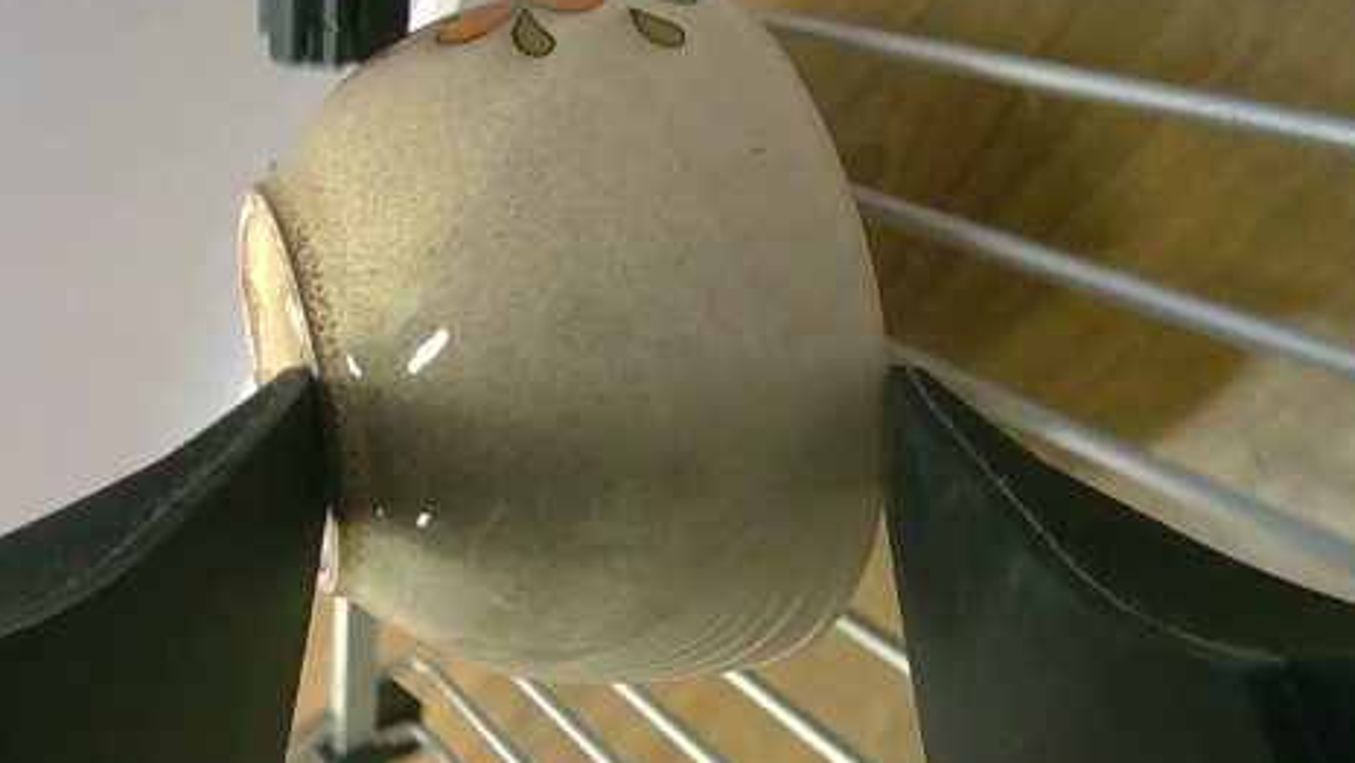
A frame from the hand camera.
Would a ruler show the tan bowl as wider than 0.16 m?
Nope.
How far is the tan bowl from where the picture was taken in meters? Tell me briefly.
0.137 m or so.
